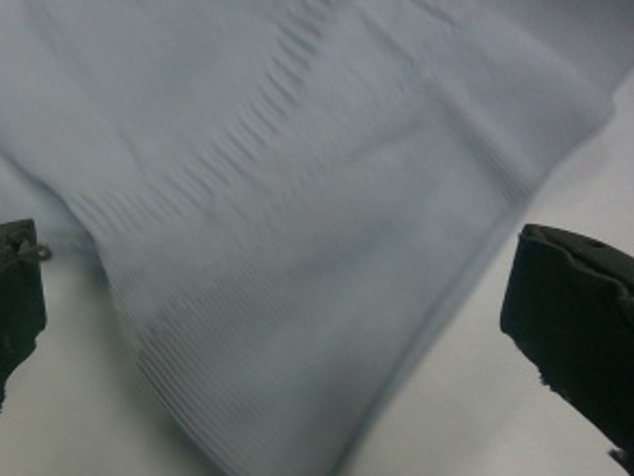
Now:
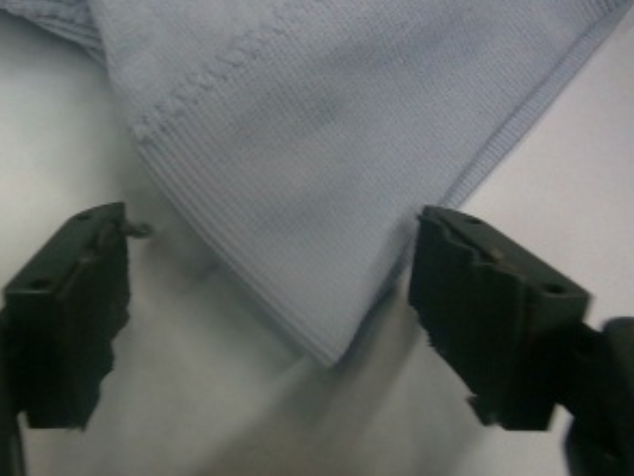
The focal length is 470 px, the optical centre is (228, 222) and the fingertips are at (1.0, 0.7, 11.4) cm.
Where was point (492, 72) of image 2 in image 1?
[423, 261]
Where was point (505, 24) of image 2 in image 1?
[429, 223]
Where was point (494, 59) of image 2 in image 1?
[423, 251]
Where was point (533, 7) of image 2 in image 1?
[451, 206]
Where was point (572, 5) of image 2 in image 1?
[483, 200]
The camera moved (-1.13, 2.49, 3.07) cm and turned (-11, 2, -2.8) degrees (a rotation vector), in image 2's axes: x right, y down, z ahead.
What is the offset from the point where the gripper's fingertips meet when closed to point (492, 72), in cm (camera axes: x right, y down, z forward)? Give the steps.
Same point in image 1: (423, 261)
Lens distortion: small
Without the rotation = (423, 261) rotated by (11, -2, 2.8) degrees = (404, 180)
Disparity in y = 180 - 72 = 108 px
Pixels from centre = 180 - 222 = -42 px
Depth = (focal length * move down - pixels from centre * move ahead) / disparity = (470 * 2.49 - (-42) * 3.07) / 108 = (1170.3 - (-128.94)) / 108 = 1299.24 / 108 = 12.0 cm
Right of the camera = (x - centre x) * depth / focal length = (492 - 228) * 12.0 / 470 = 6.7 cm
Down from the camera = (y - centre y) * depth / focal length = (72 - 222) * 12.0 / 470 = -3.8 cm
From the fingertips = (right, down, depth) - fingertips = (6.7, -3.8, 12.0) - (1.0, 0.7, 11.4) = (5.7, -4.5, 0.6) cm
Between the fingers? no
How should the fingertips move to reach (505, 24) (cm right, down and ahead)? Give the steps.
Same point in image 1: (429, 223)
Lens distortion: small
Without the rotation = (429, 223) rotated by (11, -2, 2.8) degrees = (415, 142)
Disparity in y = 142 - 24 = 118 px
Pixels from centre = 142 - 222 = -80 px
Depth = (focal length * move down - pixels from centre * move ahead) / disparity = (470 * 2.49 - (-80) * 3.07) / 118 = (1170.3 - (-245.6)) / 118 = 1415.9 / 118 = 12.0 cm
Right of the camera = (x - centre x) * depth / focal length = (505 - 228) * 12.0 / 470 = 7.1 cm
Down from the camera = (y - centre y) * depth / focal length = (24 - 222) * 12.0 / 470 = -5.1 cm
From the fingertips = (right, down, depth) - fingertips = (7.1, -5.1, 12.0) - (1.0, 0.7, 11.4) = (6.1, -5.8, 0.6) cm
Between the fingers? no
